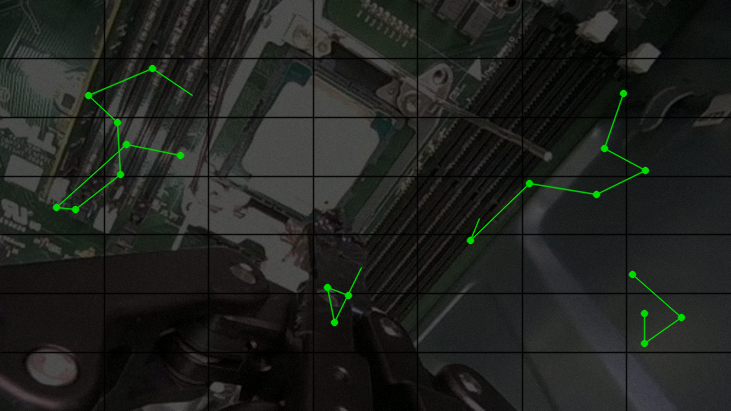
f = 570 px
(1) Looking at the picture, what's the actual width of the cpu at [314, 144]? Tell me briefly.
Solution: Something like 4.3 centimetres.
